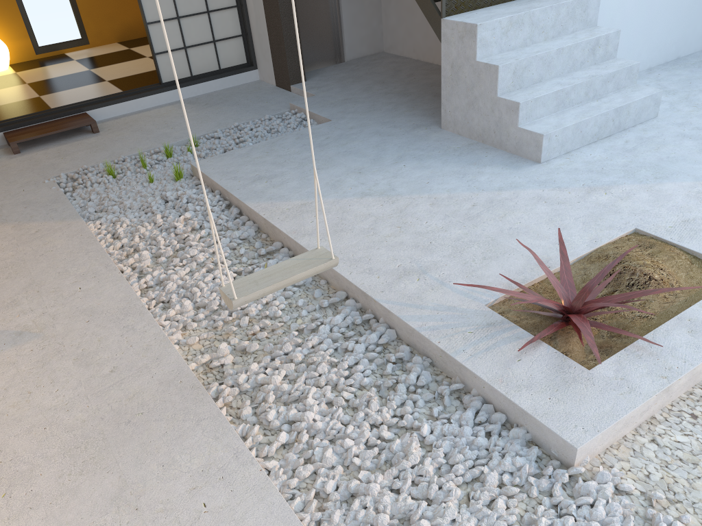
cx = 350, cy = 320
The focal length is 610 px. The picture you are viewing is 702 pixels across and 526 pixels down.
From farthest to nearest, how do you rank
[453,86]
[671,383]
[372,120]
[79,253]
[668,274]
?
[372,120], [453,86], [79,253], [668,274], [671,383]

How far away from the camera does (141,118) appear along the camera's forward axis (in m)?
5.48

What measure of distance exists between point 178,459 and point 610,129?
3433 millimetres

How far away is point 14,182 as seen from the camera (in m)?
4.45

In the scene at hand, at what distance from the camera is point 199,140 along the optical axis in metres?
4.86

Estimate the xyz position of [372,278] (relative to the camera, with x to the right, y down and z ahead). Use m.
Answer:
(0.10, -0.20, 2.85)

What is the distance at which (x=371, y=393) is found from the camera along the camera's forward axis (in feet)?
7.67

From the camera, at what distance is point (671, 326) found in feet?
7.79

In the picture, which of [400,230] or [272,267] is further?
[400,230]

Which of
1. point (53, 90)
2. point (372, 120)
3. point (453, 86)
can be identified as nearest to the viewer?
point (453, 86)

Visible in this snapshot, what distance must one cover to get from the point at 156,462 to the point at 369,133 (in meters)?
3.09

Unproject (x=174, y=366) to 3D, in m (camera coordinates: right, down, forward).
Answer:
(-0.74, 0.20, 2.54)

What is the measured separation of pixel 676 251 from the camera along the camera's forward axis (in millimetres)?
2811

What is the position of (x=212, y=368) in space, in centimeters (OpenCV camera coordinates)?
(-60, 21, 260)

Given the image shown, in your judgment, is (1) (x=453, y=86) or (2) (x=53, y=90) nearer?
(1) (x=453, y=86)

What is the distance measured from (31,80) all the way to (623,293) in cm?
659

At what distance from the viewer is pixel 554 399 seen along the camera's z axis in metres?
2.11

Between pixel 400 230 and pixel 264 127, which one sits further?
pixel 264 127

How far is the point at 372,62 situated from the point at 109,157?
2855mm

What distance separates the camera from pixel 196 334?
280 centimetres

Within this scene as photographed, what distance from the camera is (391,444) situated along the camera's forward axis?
211 cm

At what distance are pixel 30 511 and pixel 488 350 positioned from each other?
5.61 feet

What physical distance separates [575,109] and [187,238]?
8.56ft
